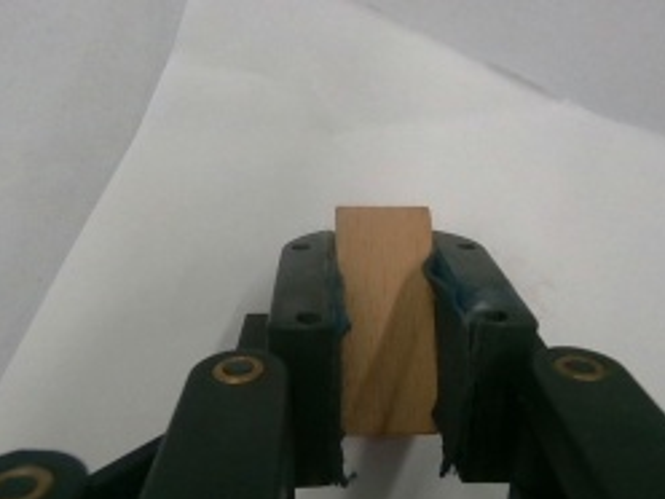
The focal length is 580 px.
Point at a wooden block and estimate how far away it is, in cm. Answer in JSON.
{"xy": [387, 315], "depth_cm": 9.2}
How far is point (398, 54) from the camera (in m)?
0.119
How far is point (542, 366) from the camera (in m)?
0.078
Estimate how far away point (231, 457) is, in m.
0.062
